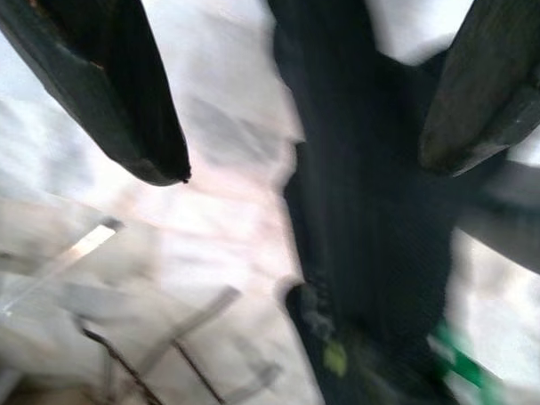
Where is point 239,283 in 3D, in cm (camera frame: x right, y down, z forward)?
(-9.2, 24.6, 107.1)

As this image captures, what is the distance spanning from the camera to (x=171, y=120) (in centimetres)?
8.8

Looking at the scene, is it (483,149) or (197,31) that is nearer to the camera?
(483,149)

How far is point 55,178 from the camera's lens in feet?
3.014

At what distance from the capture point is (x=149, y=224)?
972 millimetres

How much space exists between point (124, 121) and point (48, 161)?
993mm

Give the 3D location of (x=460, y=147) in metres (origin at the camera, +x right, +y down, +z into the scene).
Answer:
(0.045, -0.013, 0.083)

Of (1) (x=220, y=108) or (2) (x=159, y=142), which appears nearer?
(2) (x=159, y=142)

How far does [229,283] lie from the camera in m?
1.072

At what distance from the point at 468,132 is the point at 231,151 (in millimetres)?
815

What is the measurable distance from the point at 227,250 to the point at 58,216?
1.555 ft

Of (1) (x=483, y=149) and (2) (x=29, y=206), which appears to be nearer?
(1) (x=483, y=149)

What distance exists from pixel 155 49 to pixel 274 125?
2.594 feet

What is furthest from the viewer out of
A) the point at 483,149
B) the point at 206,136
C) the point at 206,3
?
the point at 206,136

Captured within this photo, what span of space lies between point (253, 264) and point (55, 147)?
0.597 metres

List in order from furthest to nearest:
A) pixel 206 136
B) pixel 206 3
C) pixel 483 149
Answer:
1. pixel 206 136
2. pixel 206 3
3. pixel 483 149

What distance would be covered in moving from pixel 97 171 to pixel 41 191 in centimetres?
17.9

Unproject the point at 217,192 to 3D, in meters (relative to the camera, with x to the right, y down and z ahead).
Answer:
(-0.136, -0.024, 0.918)

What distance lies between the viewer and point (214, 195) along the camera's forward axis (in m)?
0.922

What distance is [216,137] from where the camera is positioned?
2.824 ft

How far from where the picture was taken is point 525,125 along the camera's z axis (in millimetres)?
71

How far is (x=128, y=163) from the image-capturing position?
0.263ft

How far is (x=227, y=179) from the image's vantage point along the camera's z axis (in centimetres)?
90.4
